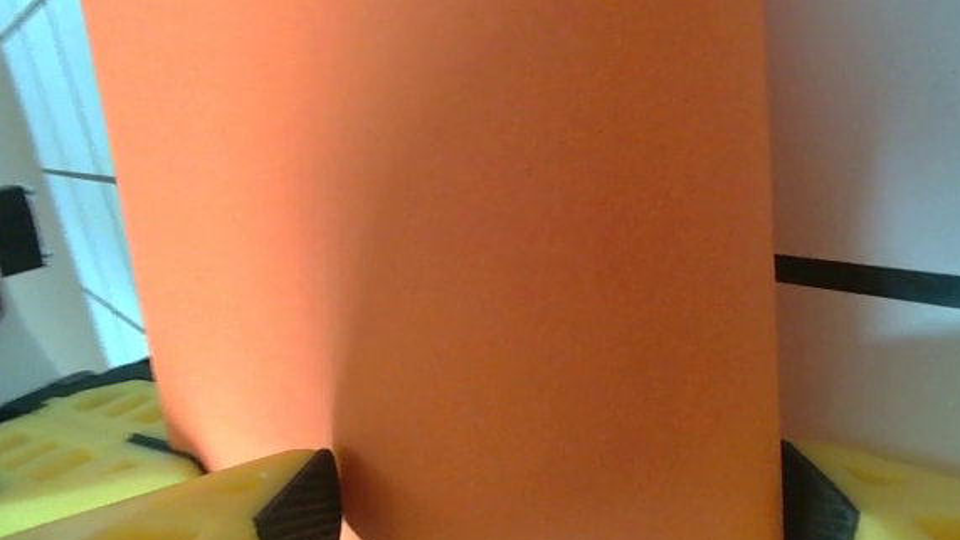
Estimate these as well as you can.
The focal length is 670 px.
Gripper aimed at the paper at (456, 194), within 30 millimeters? nope
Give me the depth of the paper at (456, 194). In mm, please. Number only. 79
